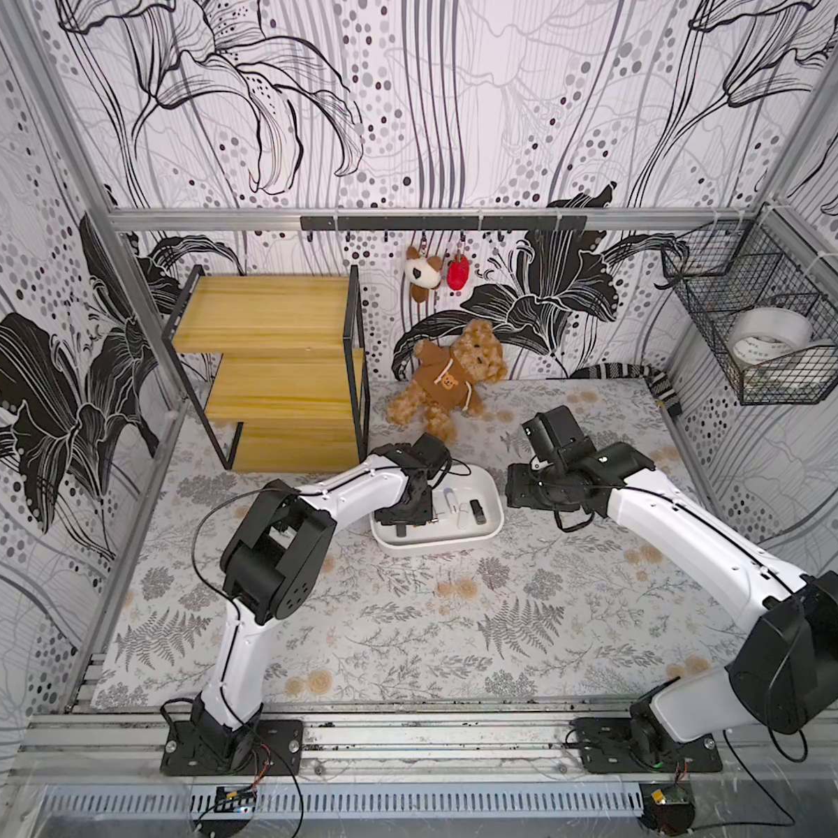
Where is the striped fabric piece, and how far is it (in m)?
(658, 379), 1.232 m
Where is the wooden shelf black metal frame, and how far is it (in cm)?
(290, 348), 81.2 cm
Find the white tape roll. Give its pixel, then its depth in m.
(765, 332), 0.735 m
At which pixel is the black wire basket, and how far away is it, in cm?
(784, 323), 73.9 cm
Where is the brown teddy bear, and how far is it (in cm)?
(445, 383), 112.5 cm
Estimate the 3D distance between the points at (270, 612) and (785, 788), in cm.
76.6
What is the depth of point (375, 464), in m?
0.692
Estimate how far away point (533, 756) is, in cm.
74.4
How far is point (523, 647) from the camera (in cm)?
84.9
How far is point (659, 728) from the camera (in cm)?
64.3
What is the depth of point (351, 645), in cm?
85.3
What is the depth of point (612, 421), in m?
1.166
